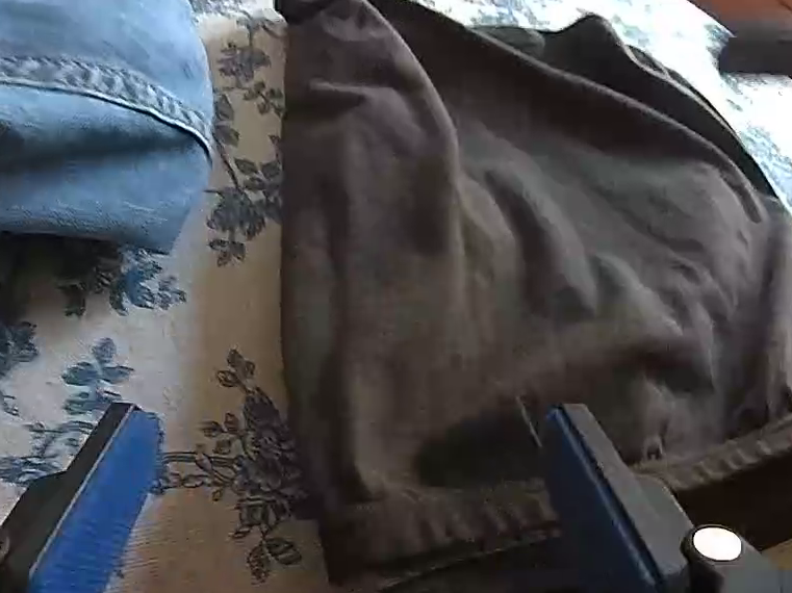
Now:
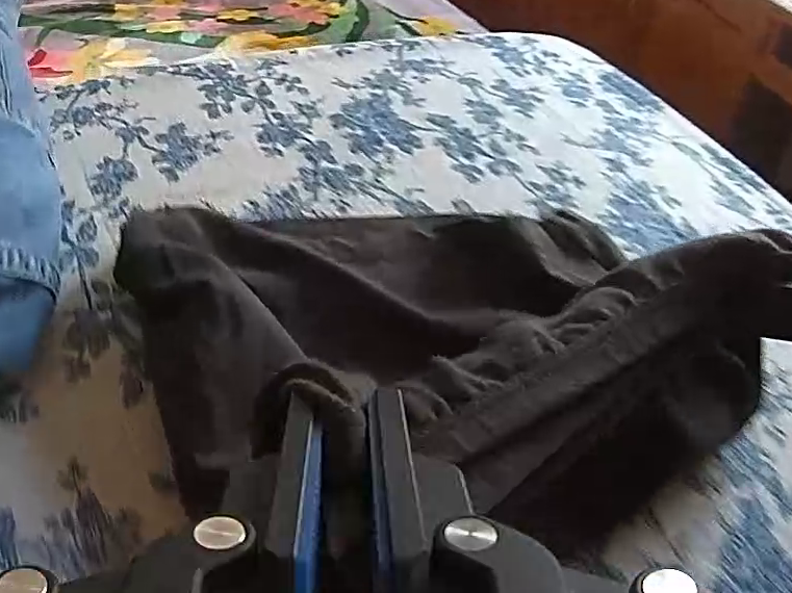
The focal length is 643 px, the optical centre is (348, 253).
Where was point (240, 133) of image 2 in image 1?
hidden
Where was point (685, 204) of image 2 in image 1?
out of view
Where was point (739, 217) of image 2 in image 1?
out of view
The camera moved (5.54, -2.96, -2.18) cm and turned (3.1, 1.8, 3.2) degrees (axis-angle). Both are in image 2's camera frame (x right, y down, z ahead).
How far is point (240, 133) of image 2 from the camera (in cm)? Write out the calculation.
Match in image 1: hidden, so can't triangulate
Depth ≈ 34.0 cm
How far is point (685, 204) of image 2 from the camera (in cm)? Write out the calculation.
Match in image 1: out of view, so can't triangulate
Depth ≈ 34.1 cm
